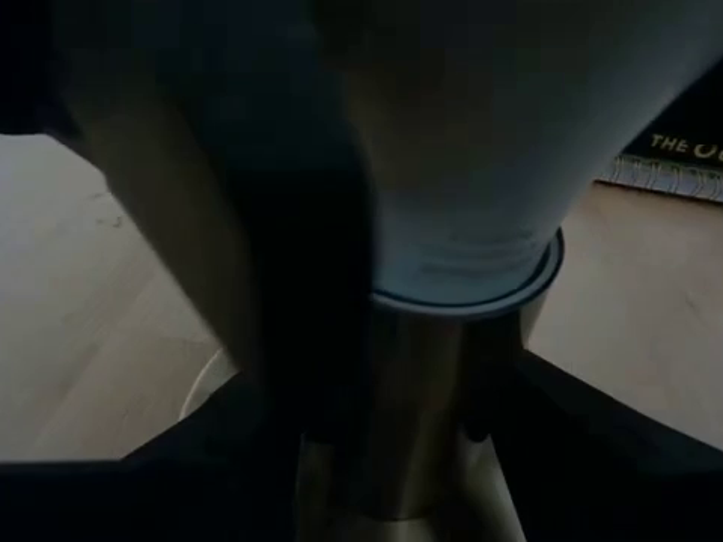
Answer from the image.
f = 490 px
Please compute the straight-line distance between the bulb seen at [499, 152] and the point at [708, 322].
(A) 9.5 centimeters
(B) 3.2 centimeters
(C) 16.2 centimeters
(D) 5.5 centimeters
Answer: (C) 16.2 centimeters
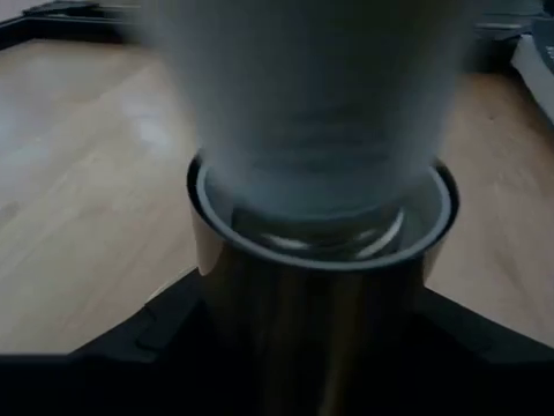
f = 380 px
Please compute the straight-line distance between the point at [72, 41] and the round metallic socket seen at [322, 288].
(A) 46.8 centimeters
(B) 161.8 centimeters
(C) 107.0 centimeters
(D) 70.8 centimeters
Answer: (A) 46.8 centimeters
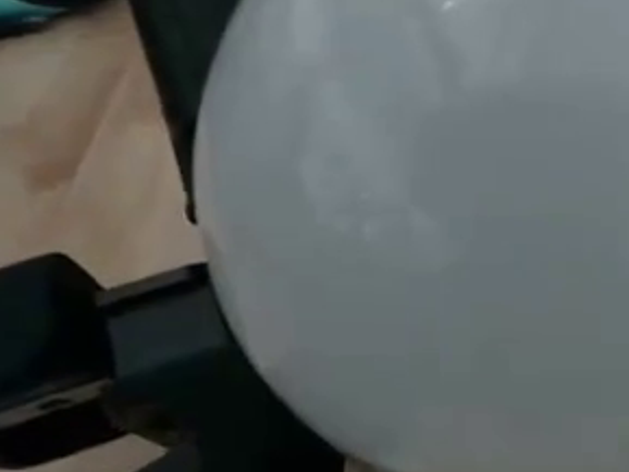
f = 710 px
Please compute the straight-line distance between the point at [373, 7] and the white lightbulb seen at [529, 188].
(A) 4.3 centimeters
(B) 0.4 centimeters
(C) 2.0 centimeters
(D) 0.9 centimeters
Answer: (C) 2.0 centimeters
